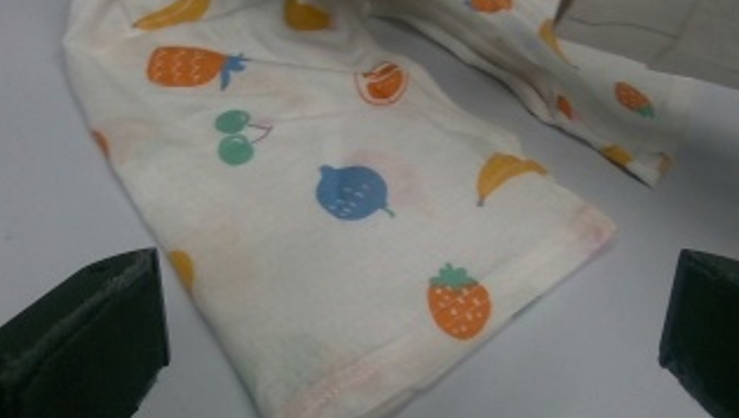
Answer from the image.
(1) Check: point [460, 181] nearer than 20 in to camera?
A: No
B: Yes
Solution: B
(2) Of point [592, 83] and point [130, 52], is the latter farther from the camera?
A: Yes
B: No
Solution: B
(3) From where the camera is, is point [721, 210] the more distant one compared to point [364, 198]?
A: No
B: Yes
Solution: B
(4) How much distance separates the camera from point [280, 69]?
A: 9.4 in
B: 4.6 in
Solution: A
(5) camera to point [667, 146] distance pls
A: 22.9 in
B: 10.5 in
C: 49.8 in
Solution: B
